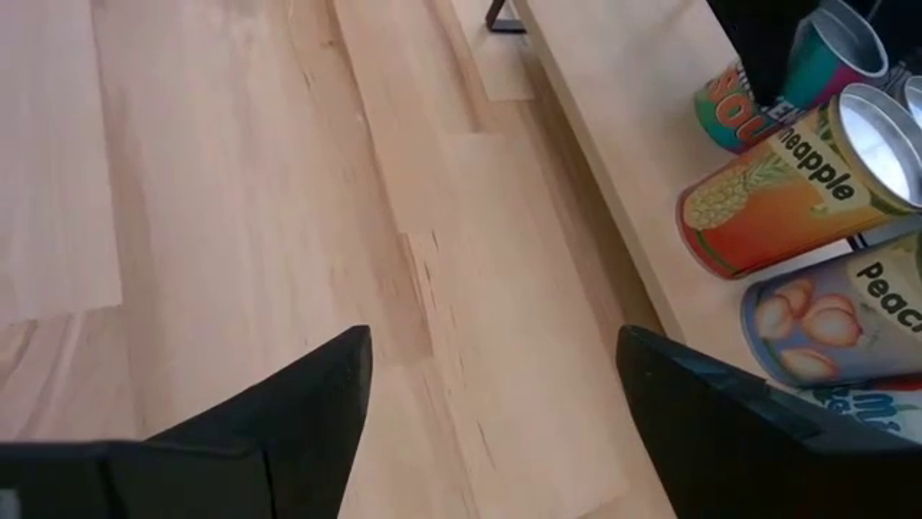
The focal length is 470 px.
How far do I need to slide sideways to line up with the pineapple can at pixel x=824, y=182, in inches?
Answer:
About 6.4 inches right.
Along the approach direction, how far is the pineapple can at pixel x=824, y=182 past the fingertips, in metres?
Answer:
Around 0.122 metres forward.
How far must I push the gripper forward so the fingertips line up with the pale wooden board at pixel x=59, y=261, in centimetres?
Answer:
Close to 10.4 centimetres.
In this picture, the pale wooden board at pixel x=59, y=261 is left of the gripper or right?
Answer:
left
